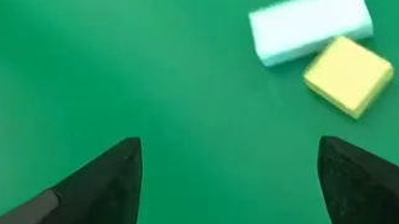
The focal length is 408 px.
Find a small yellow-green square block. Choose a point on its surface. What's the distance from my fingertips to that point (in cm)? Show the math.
Where the fingertips would meet: pixel (228, 153), depth ≈ 10.9 cm
Small yellow-green square block: pixel (349, 75), depth ≈ 20.1 cm
Forward = object depth - fingertip depth = 20.1 - 10.9 = 9.2 cm
Right of the fingertips ≈ 6.9 cm
Down from the fingertips ≈ -2.3 cm
Straight-line distance = sqrt(forward^2 + right^2 + down^2) = sqrt(9.2^2 + 6.9^2 + (-2.3)^2) = 11.7 cm
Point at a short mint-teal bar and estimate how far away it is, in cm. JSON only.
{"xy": [309, 21], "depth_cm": 21.6}
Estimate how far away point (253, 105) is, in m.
0.232
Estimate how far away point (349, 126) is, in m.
0.206
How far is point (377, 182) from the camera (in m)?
0.078
